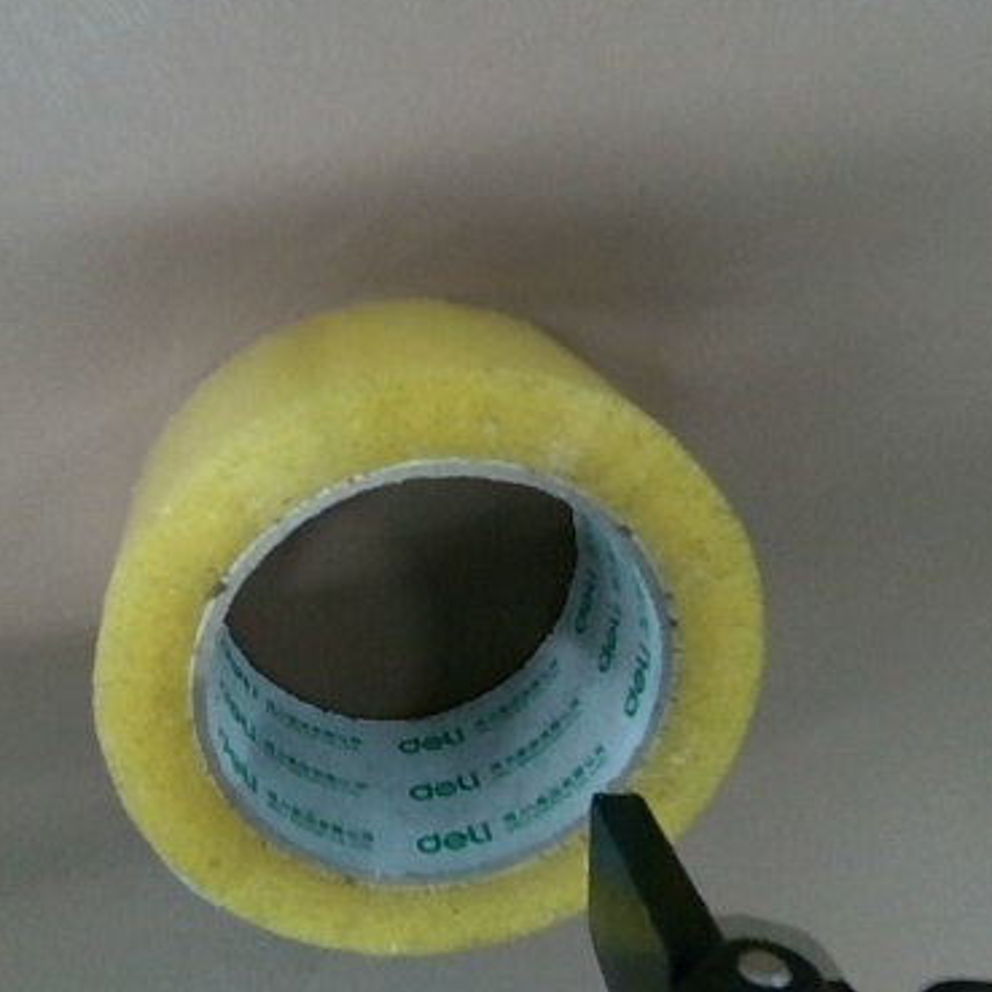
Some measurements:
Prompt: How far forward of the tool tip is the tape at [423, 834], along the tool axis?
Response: ~2 cm

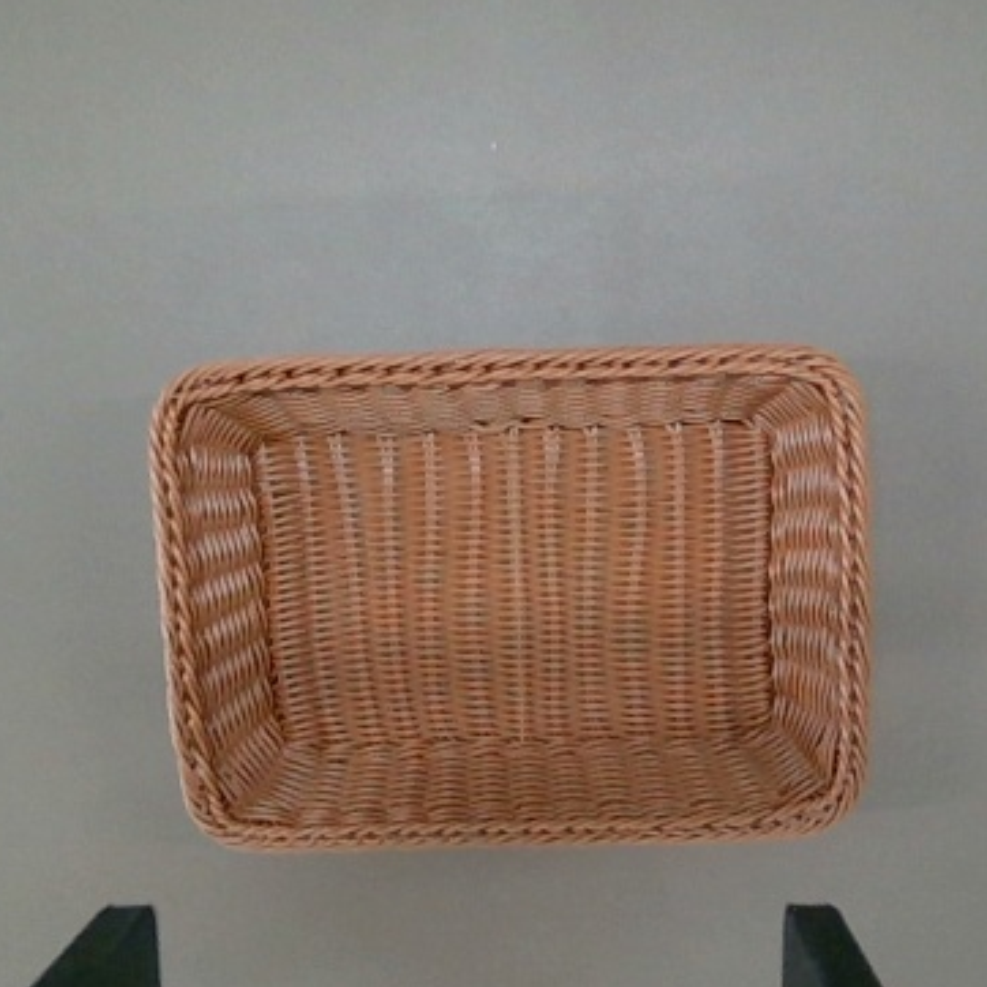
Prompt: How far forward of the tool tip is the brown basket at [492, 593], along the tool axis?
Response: ~41 cm

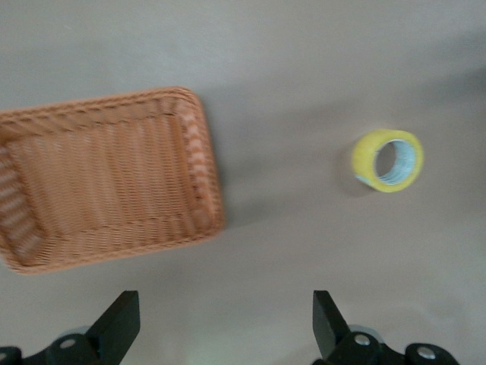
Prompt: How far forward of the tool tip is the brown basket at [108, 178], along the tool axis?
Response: ~34 cm

